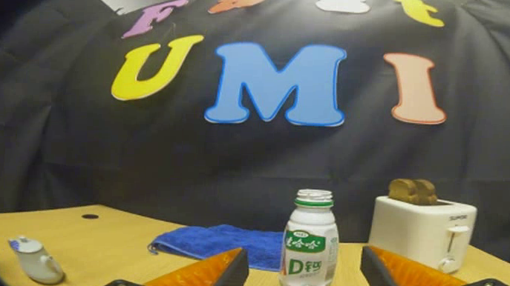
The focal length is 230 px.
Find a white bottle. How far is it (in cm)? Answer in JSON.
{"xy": [309, 249], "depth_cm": 21.4}
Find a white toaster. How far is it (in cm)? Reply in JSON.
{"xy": [424, 232], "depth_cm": 28.9}
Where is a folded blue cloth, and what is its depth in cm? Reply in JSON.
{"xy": [214, 238], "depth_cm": 39.4}
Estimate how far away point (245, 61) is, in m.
0.50
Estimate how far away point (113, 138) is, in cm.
49.6
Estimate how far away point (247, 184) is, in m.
0.53
